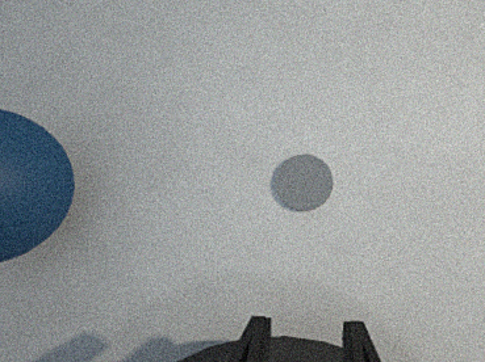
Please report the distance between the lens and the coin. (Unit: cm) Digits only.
15.7
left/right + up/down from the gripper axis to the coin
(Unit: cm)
left by 0.3 / up by 0.6
